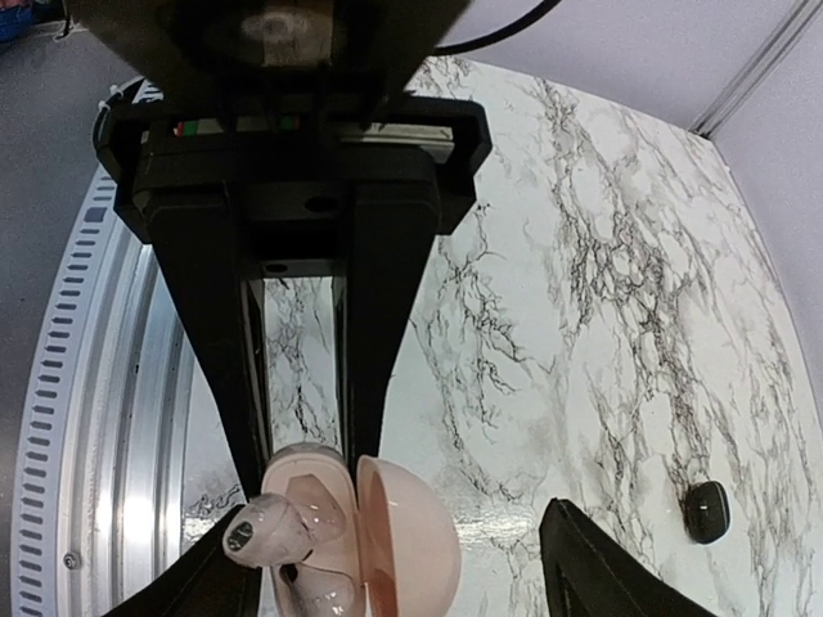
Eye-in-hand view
[INFO] the pale pink charging case at (399,549) camera distance: 7 centimetres
